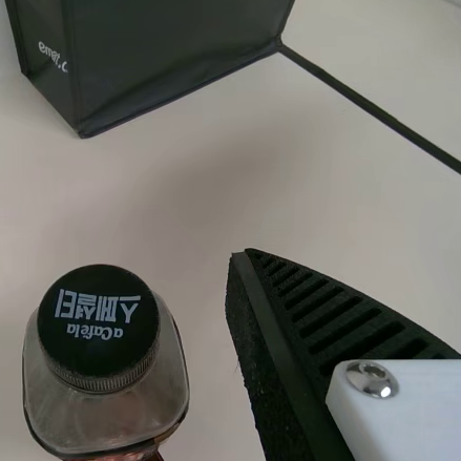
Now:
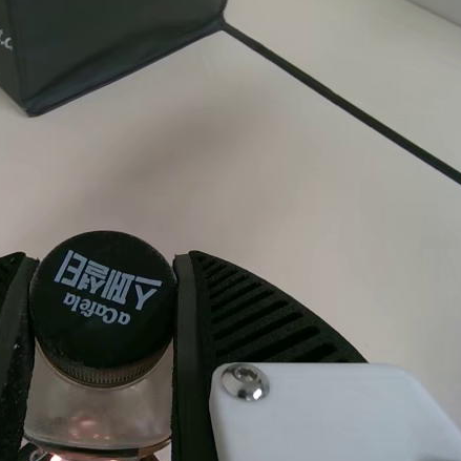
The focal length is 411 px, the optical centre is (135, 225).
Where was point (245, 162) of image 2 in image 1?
[299, 190]
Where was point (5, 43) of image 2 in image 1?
[62, 67]
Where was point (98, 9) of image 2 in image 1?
[153, 34]
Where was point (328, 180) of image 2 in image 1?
[389, 212]
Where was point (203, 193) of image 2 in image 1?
[253, 222]
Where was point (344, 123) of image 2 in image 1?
[410, 151]
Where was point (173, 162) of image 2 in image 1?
[223, 188]
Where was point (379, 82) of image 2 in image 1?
[451, 107]
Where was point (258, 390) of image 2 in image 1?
on the gripper
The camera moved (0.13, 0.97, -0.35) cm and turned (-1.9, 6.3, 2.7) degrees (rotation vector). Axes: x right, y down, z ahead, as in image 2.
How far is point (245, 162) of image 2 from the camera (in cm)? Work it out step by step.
Same point in image 1: (299, 190)
Lens distortion: small
Without the rotation = (299, 190) rotated by (1.9, -6.3, -2.7) degrees = (247, 171)
Shift in y = 171 − 162 = 9 px, too small to triangulate
Depth ≈ 38.9 cm
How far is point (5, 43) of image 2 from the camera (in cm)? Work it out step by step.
Same point in image 1: (62, 67)
Lens distortion: small
Without the rotation = (62, 67) rotated by (1.9, -6.3, -2.7) degrees = (5, 51)
Shift in y = 51 − 43 = 8 px, too small to triangulate
Depth ≈ 36.2 cm
